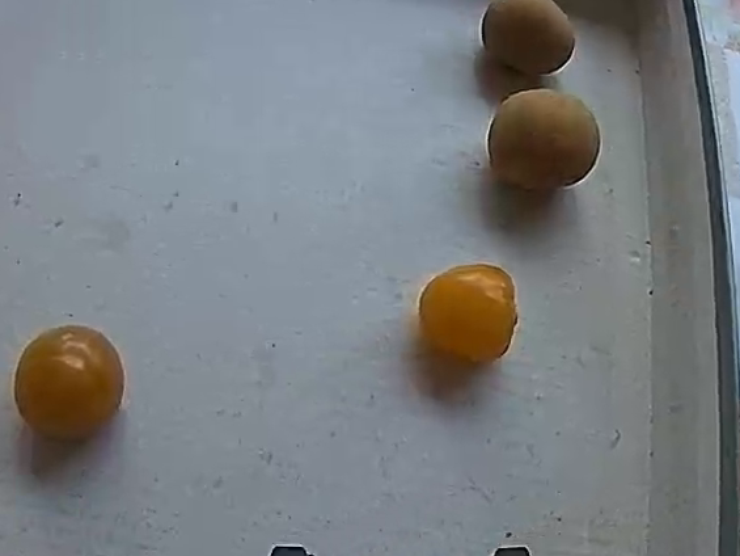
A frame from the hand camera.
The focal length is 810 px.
If you stood in front of the camera looking at it, would the white tray @ (214, 151) be on your right?
a. yes b. no
a

If you stood in front of the camera looking at it, would the white tray @ (214, 151) be on your left?
a. yes b. no
b

